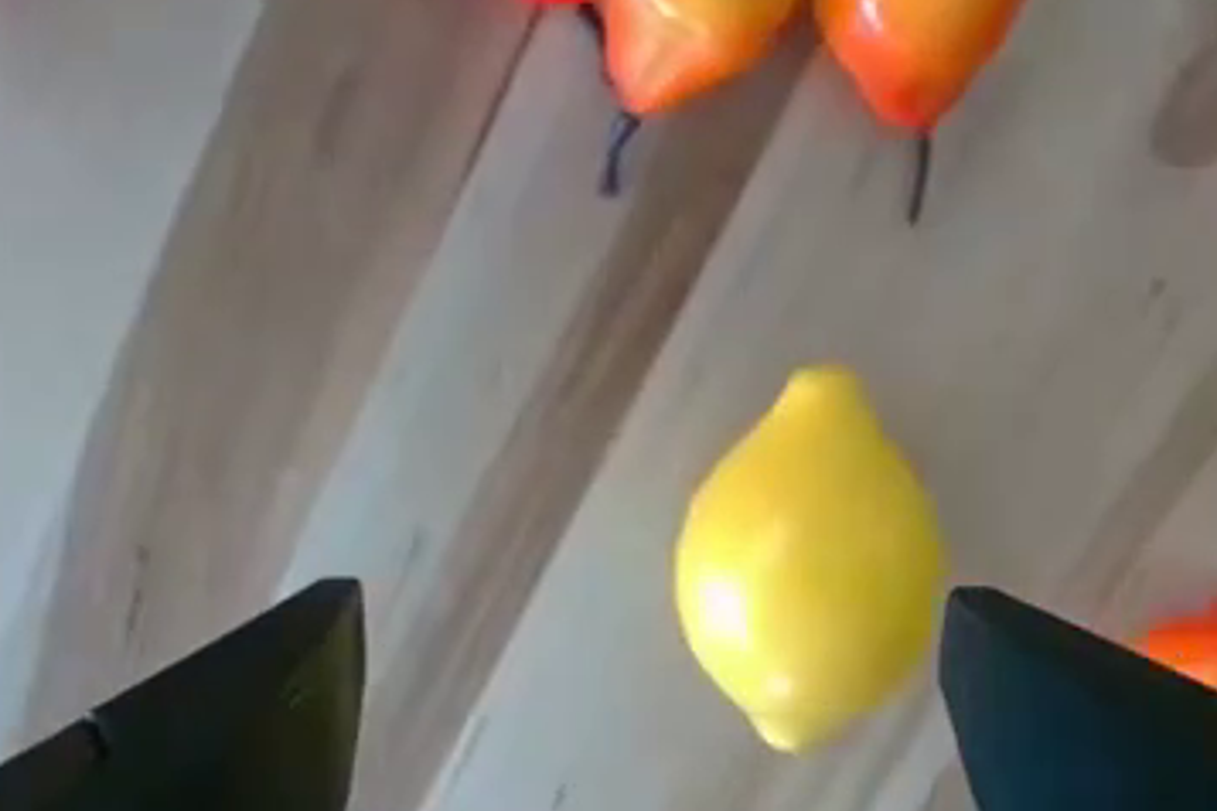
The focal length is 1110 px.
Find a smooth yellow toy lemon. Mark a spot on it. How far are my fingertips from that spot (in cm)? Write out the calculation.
Where the fingertips would meet: at (658, 654), depth ≈ 11.0 cm
Smooth yellow toy lemon: at (813, 563), depth ≈ 17.0 cm
Forward = object depth - fingertip depth = 17.0 - 11.0 = 6.0 cm
Right of the fingertips ≈ 2.9 cm
Down from the fingertips ≈ -0.3 cm
Straight-line distance = sqrt(forward^2 + right^2 + down^2) = sqrt(6.0^2 + 2.9^2 + (-0.3)^2) = 6.7 cm
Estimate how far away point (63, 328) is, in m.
0.201
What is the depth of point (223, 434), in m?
0.205
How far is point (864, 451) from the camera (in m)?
0.173
